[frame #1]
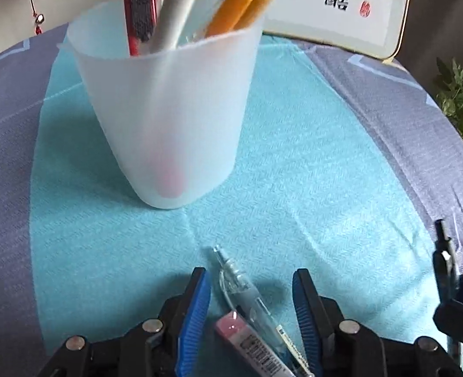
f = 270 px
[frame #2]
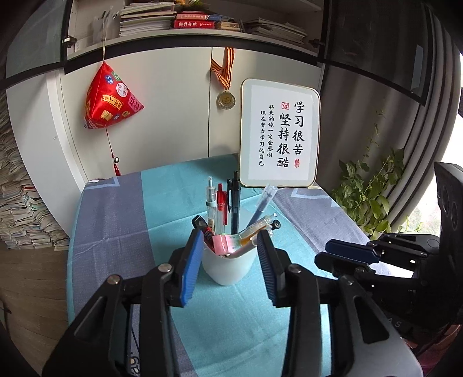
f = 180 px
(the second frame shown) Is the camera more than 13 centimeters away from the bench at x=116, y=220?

Yes

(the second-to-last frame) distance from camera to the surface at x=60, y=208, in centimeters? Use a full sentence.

The estimated depth of the surface at x=60, y=208 from the camera is 13.9 centimeters.

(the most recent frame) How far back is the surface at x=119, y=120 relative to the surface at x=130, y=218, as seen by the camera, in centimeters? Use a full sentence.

The depth gap between the surface at x=130, y=218 and the farther surface at x=119, y=120 is 13.1 centimeters.

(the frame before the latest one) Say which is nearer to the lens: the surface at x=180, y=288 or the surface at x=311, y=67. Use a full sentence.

Between the surface at x=311, y=67 and the surface at x=180, y=288, the nearer to the camera turns out to be the surface at x=180, y=288.

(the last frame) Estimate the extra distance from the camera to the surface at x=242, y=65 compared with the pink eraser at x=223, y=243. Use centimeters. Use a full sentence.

Behind the pink eraser at x=223, y=243, at a greater camera distance, sits the surface at x=242, y=65, by 34.8 centimeters.

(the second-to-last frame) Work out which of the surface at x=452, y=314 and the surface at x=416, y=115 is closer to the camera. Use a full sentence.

Comparing how far the surface at x=452, y=314 and the surface at x=416, y=115 are from the camera, the nearer is the surface at x=452, y=314.

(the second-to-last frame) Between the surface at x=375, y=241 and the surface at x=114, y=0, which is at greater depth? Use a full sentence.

Of the surface at x=375, y=241 and the surface at x=114, y=0, the camera is farther from the surface at x=375, y=241.

